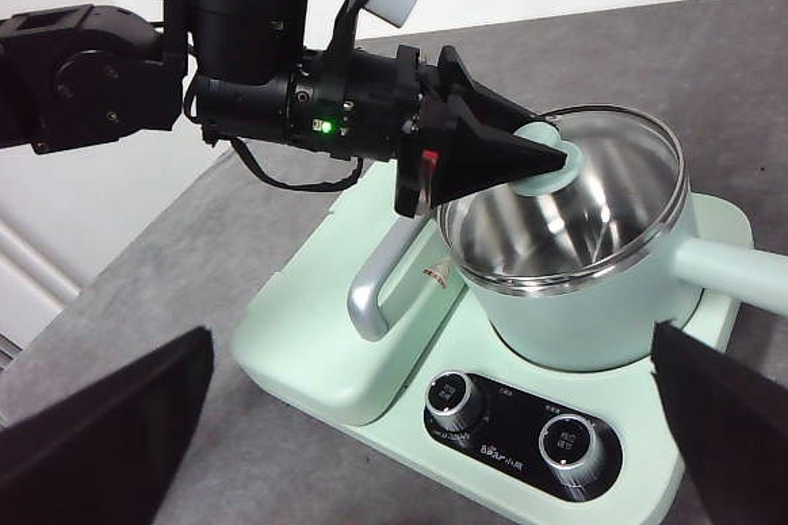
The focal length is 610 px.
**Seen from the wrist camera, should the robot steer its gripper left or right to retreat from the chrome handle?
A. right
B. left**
A.

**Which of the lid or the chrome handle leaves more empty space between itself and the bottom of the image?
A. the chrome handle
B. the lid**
B.

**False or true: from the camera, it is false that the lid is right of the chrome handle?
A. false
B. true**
A.

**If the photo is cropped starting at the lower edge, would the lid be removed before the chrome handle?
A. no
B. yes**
A.

